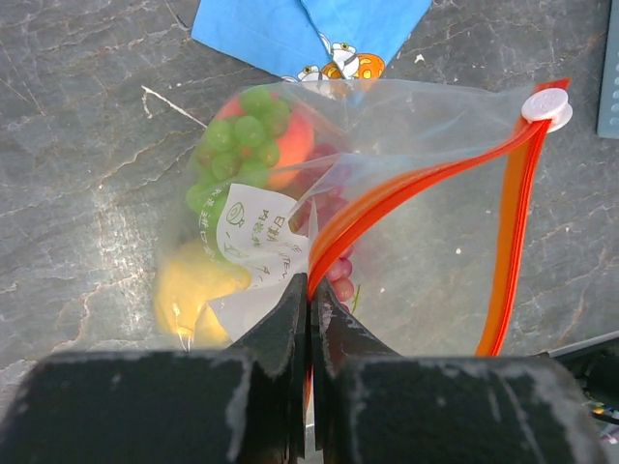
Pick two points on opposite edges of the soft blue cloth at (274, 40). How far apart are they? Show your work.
Physical span ≈ 18.2 cm
Edge pixels: (197, 40), (404, 40)
Apparent span = 404 - 197 = 207 px
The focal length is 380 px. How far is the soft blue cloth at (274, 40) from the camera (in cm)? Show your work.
Depth = focal length * physical span / apparent span = 380 * 18.2 / 207 = 33.4 cm
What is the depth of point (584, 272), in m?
0.472
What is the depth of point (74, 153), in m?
0.291
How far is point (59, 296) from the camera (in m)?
0.300
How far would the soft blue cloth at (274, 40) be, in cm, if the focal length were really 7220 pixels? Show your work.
Depth = focal length * physical span / apparent span = 7220 * 18.2 / 207 = 634.8 cm
